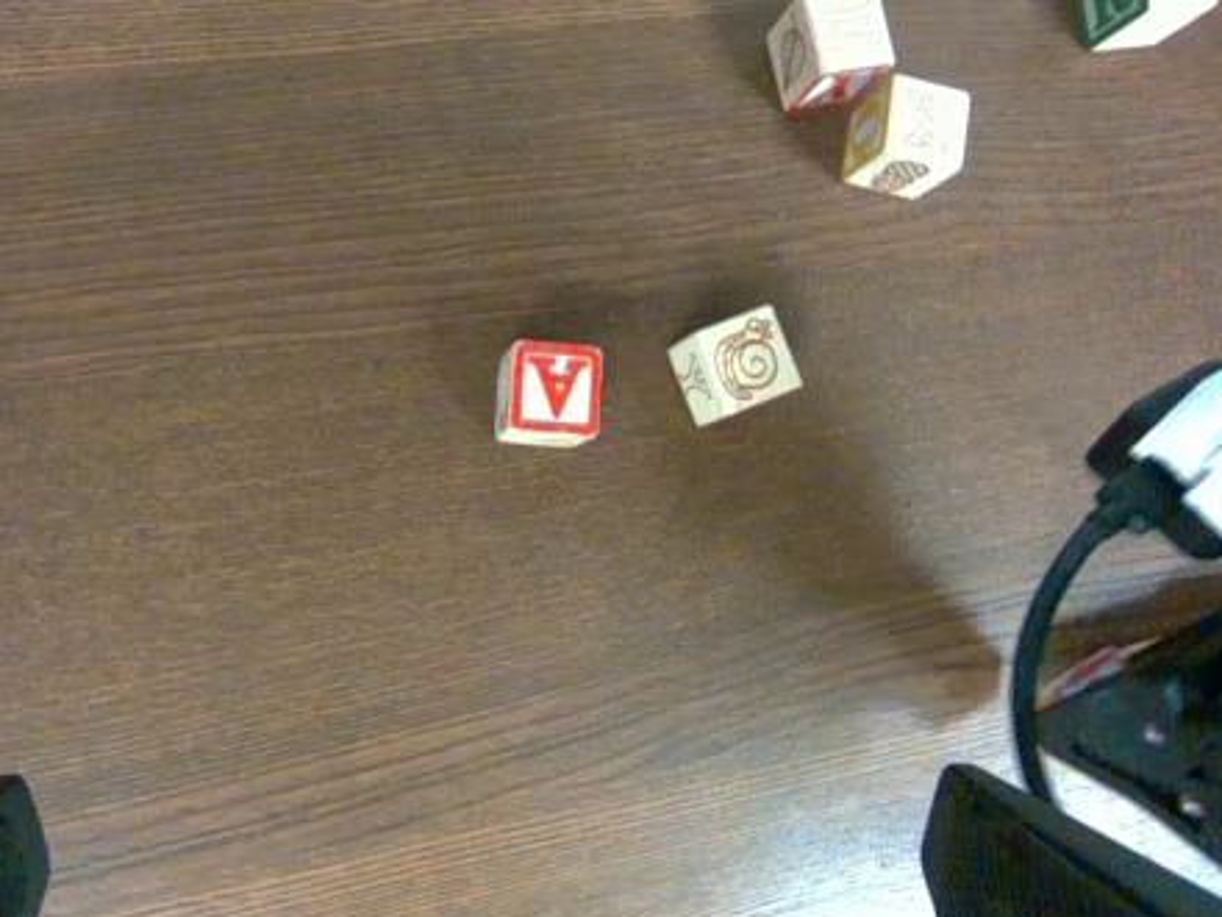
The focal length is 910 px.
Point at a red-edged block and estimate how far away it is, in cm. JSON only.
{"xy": [548, 387], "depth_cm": 29.3}
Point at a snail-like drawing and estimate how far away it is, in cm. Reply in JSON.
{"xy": [745, 351], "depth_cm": 30.4}
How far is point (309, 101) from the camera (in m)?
0.318
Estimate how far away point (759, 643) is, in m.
0.331
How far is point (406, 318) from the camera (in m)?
0.318
